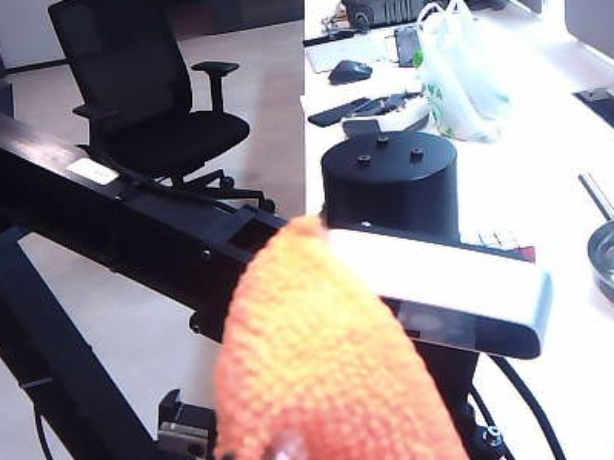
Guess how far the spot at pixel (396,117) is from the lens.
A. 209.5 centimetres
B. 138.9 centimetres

B

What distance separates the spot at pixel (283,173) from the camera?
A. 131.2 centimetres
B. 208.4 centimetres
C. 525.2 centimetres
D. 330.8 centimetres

D

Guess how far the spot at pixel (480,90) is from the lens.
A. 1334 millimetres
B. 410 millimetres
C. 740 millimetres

A

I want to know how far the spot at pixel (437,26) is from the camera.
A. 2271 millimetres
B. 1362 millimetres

B

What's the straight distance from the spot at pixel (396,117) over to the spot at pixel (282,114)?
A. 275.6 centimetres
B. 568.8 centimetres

A

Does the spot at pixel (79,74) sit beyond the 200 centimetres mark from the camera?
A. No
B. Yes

B

